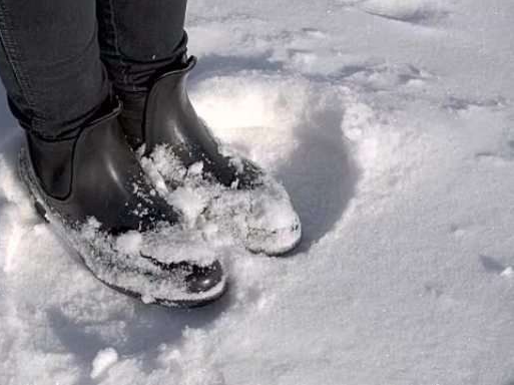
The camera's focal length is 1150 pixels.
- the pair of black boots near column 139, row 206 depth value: 49.4 in
